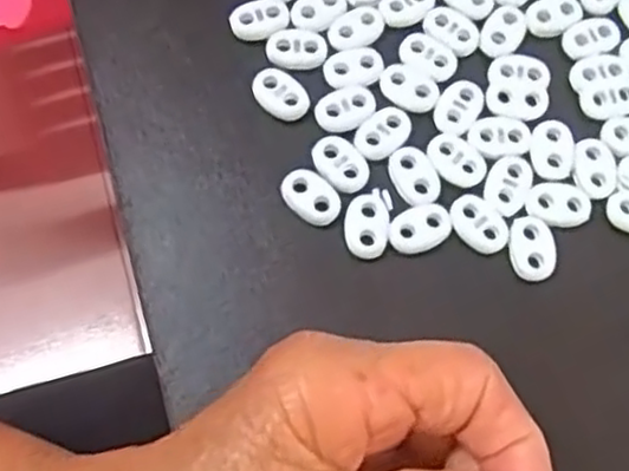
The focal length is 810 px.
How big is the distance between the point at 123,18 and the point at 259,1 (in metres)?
0.053

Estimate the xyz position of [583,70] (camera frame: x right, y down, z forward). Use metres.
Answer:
(0.100, -0.062, 0.299)

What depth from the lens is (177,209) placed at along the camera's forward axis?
0.932ft

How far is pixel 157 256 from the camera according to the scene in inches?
10.99

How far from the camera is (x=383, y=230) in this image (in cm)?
27.8

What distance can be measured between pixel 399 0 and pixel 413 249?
9.9 centimetres

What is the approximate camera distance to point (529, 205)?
283mm

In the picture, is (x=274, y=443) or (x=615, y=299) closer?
(x=274, y=443)

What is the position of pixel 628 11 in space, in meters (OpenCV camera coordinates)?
(0.121, -0.087, 0.308)

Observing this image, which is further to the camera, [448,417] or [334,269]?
[334,269]

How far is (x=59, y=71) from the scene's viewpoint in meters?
1.116

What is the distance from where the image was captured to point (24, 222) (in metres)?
1.101

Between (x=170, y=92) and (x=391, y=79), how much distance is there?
0.082 meters

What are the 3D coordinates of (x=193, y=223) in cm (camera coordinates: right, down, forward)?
(-4.2, -0.4, 28.2)

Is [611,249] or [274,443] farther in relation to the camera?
[611,249]

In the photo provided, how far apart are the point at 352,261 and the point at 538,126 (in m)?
0.085

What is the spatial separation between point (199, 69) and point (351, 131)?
0.063 meters

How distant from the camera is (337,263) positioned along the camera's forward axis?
0.912 ft

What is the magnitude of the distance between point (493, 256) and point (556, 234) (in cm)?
2.4

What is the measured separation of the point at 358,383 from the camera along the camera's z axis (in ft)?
0.608

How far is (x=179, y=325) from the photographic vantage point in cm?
27.3
